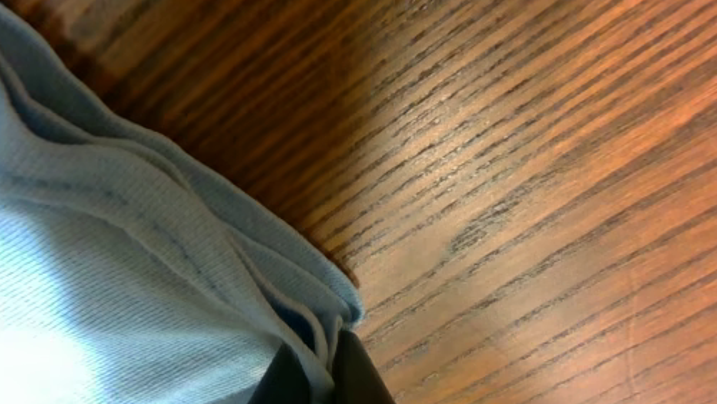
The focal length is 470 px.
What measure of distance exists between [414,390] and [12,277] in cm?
9.1

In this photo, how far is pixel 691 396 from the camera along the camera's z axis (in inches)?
5.38

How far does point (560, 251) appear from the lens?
9.8 centimetres

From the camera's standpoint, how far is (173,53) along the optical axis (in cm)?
6.4

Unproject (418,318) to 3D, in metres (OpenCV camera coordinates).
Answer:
(0.013, 0.025, 0.103)

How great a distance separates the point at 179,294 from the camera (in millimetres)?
84

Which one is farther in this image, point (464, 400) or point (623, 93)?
point (464, 400)

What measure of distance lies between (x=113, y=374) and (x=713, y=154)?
125 mm

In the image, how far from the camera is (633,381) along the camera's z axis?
5.08 inches

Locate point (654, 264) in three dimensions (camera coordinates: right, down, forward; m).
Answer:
(0.063, 0.013, 0.104)

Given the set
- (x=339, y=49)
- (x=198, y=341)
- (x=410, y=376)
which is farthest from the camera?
(x=410, y=376)

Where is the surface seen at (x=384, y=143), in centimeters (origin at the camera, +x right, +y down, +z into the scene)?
(0.4, -1.0, 7.8)

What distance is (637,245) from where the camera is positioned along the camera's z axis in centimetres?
10.0

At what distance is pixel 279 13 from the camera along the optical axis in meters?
0.064

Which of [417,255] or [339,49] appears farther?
[417,255]

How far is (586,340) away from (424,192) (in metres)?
0.063

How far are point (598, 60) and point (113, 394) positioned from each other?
11.4 cm

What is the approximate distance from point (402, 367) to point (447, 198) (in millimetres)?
48

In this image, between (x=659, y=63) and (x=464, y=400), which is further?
(x=464, y=400)

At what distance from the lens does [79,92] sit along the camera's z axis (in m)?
0.063

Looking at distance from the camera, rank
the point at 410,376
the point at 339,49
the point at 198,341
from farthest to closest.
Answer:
1. the point at 410,376
2. the point at 198,341
3. the point at 339,49

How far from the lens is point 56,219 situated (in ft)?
0.238

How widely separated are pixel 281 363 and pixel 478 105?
53 mm
